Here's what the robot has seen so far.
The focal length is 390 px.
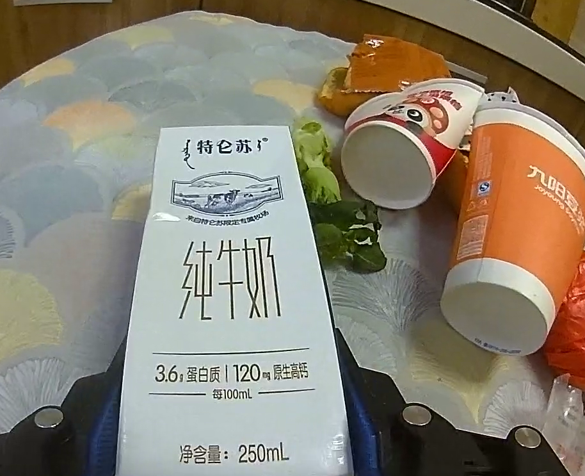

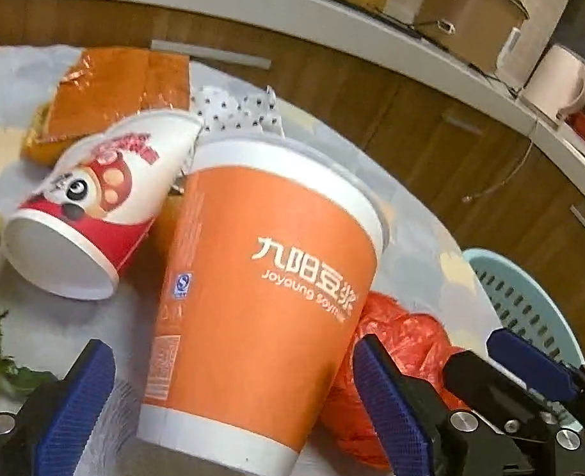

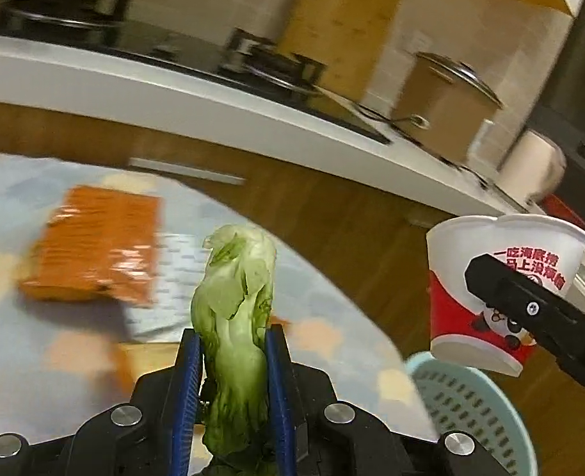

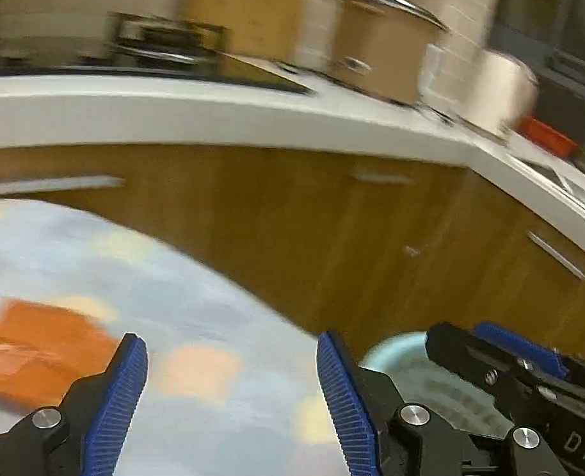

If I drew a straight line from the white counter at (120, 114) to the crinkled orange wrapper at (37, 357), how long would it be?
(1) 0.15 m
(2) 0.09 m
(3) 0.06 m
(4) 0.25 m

(4)

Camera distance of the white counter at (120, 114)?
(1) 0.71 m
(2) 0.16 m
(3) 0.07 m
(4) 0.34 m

(4)

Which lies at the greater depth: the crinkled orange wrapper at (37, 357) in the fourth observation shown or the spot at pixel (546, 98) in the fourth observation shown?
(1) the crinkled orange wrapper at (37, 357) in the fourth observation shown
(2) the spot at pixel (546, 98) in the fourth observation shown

(2)

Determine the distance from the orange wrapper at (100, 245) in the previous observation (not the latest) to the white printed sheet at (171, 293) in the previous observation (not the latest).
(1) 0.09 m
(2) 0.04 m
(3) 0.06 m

(3)

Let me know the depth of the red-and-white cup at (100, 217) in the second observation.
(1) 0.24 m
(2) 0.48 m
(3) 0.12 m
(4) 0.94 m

(3)

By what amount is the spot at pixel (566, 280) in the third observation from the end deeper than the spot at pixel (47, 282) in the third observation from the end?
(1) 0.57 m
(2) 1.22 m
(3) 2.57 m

(1)

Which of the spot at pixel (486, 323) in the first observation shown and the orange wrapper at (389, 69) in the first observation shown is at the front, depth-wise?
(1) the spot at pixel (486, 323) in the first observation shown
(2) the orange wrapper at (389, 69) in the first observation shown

(1)

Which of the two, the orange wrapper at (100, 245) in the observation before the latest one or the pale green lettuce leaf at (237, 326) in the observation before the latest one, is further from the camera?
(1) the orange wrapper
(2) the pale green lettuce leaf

(1)

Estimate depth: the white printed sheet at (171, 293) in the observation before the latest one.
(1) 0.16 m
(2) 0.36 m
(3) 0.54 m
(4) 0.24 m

(4)

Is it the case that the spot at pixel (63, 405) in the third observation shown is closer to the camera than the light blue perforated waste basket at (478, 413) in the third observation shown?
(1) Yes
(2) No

(1)

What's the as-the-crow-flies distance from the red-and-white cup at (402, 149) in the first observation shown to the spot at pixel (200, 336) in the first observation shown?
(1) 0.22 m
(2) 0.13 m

(2)

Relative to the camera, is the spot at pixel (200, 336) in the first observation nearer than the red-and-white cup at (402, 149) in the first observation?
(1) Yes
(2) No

(1)

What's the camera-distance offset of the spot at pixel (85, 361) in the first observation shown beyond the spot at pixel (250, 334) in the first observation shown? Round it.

0.02 m

